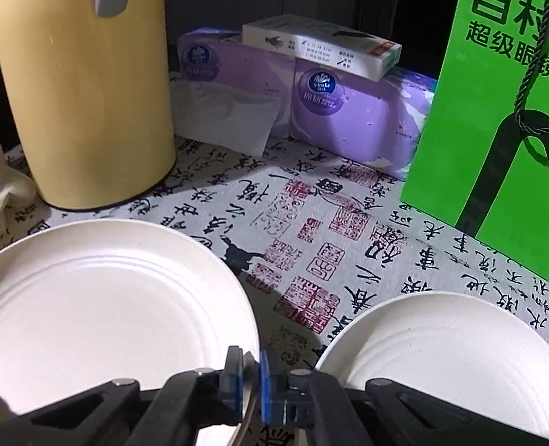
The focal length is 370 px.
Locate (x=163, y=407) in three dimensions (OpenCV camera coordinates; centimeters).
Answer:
(-2.4, 4.0, 7.2)

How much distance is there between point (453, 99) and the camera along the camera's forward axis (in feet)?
0.875

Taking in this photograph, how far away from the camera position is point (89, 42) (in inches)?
8.17

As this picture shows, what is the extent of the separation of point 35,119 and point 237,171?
0.184m

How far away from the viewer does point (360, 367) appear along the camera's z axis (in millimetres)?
206

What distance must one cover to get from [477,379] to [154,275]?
0.215 m

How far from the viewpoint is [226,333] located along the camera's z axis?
0.546 ft

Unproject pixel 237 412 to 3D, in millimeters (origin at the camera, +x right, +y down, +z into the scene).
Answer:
(-10, 54, 97)

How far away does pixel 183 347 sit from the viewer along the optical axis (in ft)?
0.549

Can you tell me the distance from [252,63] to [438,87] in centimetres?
17.8

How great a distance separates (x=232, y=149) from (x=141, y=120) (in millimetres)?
107

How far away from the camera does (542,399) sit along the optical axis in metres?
0.185

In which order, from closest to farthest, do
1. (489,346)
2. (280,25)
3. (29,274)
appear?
(29,274)
(489,346)
(280,25)

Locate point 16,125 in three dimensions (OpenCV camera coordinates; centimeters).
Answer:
(-21.3, -9.0, 25.3)

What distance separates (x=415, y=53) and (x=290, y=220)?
381.8 centimetres

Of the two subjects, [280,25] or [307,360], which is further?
[280,25]

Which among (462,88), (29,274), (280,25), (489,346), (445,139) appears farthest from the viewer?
(280,25)

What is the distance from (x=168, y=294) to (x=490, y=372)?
0.216 meters

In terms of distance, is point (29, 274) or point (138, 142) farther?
point (138, 142)

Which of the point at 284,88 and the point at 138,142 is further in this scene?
the point at 284,88

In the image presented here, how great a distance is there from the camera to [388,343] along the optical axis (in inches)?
8.56

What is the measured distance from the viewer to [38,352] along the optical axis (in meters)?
0.155

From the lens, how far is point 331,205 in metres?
0.308
